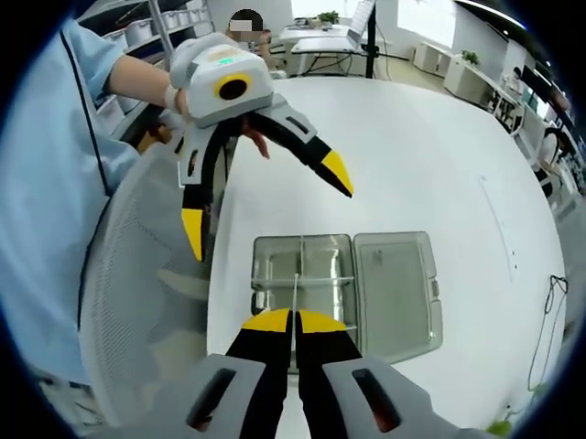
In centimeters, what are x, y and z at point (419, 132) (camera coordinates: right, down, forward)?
(31.1, -22.8, 36.5)

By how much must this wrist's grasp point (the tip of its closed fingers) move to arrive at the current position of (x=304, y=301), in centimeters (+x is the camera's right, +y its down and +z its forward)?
(1.0, 3.6, 10.7)

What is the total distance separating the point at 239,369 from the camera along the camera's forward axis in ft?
0.164

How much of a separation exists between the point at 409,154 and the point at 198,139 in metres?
0.381

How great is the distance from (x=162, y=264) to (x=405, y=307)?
33.9 centimetres

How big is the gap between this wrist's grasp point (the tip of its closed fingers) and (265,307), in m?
0.122

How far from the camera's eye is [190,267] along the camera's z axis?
286mm

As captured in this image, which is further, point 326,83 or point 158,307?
point 326,83

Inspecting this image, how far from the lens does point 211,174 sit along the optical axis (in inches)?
6.53

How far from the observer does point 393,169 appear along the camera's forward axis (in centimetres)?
31.6

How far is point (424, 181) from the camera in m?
0.298

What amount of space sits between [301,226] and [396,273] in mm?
149

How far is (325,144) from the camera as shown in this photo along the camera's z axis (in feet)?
0.576

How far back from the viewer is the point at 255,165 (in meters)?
0.349

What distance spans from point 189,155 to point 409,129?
1.542 feet

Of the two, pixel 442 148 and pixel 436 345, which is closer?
pixel 436 345

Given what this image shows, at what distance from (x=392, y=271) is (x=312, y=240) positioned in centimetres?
10.8

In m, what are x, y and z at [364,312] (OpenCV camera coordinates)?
(0.080, 0.098, 0.191)

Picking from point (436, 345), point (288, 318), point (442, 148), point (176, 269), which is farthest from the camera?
point (442, 148)

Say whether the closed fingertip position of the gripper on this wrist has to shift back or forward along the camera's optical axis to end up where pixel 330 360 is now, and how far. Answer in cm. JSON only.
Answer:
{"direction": "back", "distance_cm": 6.6}

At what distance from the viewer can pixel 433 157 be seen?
12.78 inches

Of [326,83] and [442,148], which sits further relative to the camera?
[326,83]

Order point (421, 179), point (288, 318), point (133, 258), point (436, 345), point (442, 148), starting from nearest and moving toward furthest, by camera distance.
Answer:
1. point (288, 318)
2. point (436, 345)
3. point (133, 258)
4. point (421, 179)
5. point (442, 148)

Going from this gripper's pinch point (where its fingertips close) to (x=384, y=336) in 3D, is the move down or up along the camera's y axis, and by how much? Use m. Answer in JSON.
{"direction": "down", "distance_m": 0.067}

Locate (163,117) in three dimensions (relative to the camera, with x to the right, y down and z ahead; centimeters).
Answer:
(-133.6, -109.8, 143.4)

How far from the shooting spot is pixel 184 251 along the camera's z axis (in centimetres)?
27.8

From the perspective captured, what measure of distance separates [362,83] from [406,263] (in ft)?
1.989
